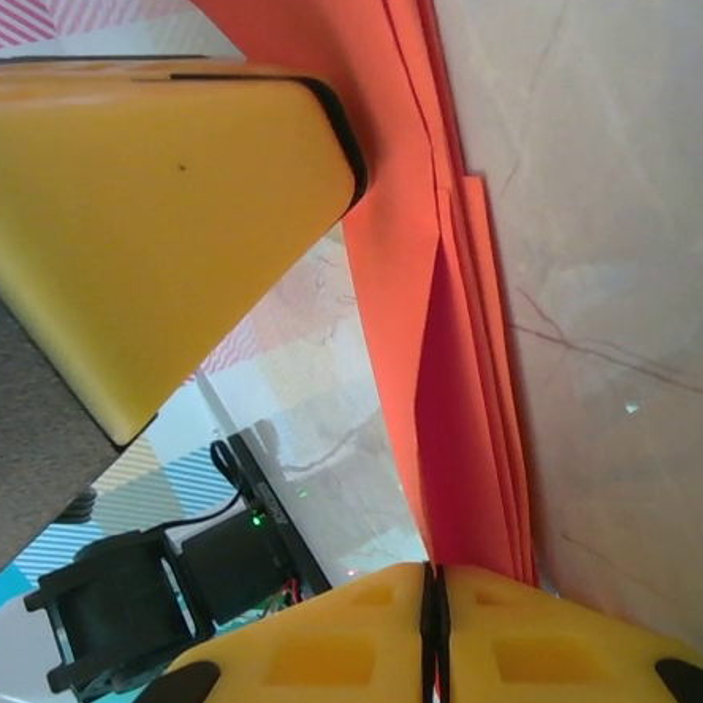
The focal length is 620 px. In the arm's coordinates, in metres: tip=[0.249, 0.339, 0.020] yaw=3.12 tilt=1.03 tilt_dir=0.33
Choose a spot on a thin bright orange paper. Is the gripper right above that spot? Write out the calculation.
Thin bright orange paper: pixel (361, 34)
Spot straight below the gripper: (506, 550)
Error right in the image ≈ -0.029 m
Error up in the image ≈ 0.069 m
Image right, in the arm's axes = (cos(yaw), sin(yaw)) = (cos(3.12), sin(3.12)) = (-1.000, 0.022)
Image up, in the arm's axes = (-sin(yaw), cos(yaw)) = (-0.022, -1.000)
Move = error right × image right + error up × image up = -0.029 × (-1.000, 0.022) + 0.069 × (-0.022, -1.000) = (0.027, -0.070) m
Target = tip + move = (0.249, 0.339) + (0.027, -0.070) = (0.276, 0.269) m
Length of the move = √(0.027² + (-0.070)²) = 0.075 m
Lined up (within 0.02 m)? 0.075 ≥ 0.02, so no
